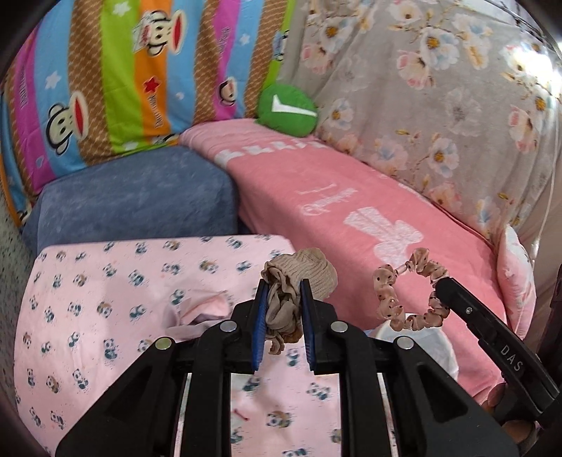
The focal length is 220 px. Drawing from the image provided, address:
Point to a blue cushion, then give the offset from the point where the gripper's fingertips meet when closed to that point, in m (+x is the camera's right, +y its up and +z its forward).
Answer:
(140, 197), offset (-0.423, 0.132, 0.390)

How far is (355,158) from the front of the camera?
1101 mm

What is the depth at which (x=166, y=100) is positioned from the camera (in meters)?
0.649

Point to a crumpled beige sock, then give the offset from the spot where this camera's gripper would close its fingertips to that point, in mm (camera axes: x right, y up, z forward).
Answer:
(298, 277), offset (8, 7, -6)

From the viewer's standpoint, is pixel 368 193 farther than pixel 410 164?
No

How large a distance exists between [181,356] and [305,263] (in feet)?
0.309

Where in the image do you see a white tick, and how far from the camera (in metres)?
(288,108), 1.042 metres

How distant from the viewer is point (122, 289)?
0.299 m

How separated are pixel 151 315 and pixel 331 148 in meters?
1.106

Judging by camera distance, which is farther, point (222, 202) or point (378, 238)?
point (222, 202)

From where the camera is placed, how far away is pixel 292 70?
3.247 ft

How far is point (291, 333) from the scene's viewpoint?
0.114m

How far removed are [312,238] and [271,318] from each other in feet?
1.435

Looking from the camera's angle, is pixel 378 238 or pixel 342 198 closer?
pixel 378 238

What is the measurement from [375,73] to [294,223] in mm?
850

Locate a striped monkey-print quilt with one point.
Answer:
(122, 70)

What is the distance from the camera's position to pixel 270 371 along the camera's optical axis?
0.276m

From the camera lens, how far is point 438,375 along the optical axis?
0.046 m

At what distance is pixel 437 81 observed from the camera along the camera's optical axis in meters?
0.587

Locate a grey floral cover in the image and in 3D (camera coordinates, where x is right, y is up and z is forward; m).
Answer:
(439, 105), at (0.661, 0.537, 0.641)

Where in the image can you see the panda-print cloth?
(105, 316)

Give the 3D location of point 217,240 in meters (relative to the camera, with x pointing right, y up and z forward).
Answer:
(-0.150, -0.022, 0.461)

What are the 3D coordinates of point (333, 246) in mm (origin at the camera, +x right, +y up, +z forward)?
(113, -38, 506)
